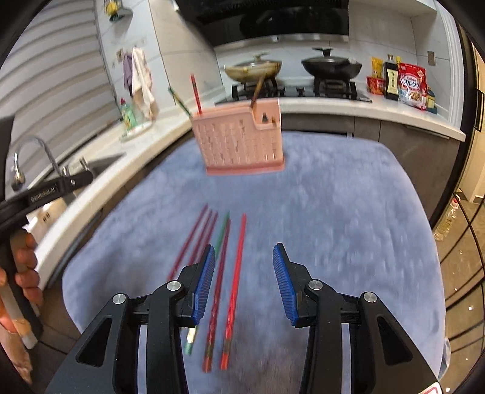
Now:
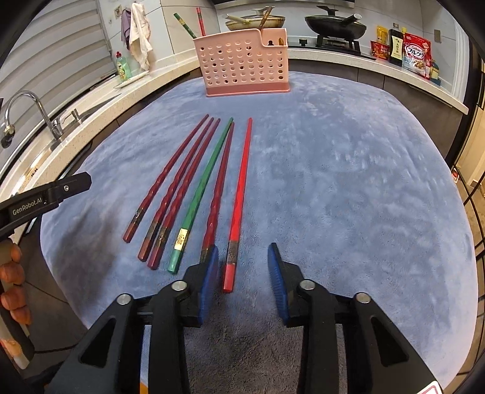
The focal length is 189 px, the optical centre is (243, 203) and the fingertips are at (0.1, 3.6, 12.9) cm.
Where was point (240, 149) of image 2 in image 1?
[234, 253]
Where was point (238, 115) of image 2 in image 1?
[234, 209]
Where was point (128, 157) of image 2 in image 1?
[140, 244]
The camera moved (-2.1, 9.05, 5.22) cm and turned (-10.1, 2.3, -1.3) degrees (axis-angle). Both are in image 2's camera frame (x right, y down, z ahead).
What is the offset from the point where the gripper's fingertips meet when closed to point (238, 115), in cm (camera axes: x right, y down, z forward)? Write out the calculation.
In image 1: (234, 209)
Lens distortion: too large to triangulate
Estimated depth ≈ 27.9 cm
Right of the camera ≈ -0.8 cm
Down from the camera ≈ -14.1 cm
Offset = (right, down, depth) - fingertips = (-0.8, -14.1, 27.9) - (0.1, 3.6, 12.9) = (-0.9, -17.7, 15.0) cm
Would the fingertips close on that exact spot? no
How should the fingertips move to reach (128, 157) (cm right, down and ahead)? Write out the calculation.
In image 1: (140, 244)
Lens distortion: too large to triangulate
Estimated depth ≈ 25.6 cm
Right of the camera ≈ -18.5 cm
Down from the camera ≈ -7.5 cm
Offset = (right, down, depth) - fingertips = (-18.5, -7.5, 25.6) - (0.1, 3.6, 12.9) = (-18.6, -11.1, 12.7) cm
Would the fingertips close on that exact spot? no
